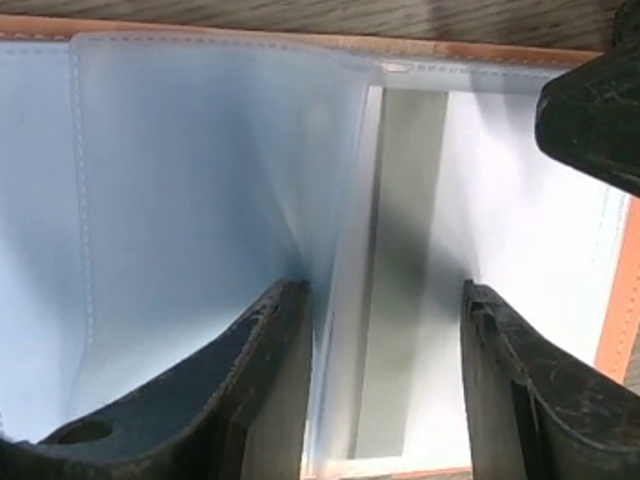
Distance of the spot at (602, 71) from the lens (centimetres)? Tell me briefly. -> 10.3cm from the camera.
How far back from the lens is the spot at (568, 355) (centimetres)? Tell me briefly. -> It's about 9.9cm away.
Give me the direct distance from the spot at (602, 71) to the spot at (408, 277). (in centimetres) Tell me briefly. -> Somewhere around 6.0cm.
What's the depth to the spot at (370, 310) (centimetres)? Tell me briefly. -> 14.9cm or so.
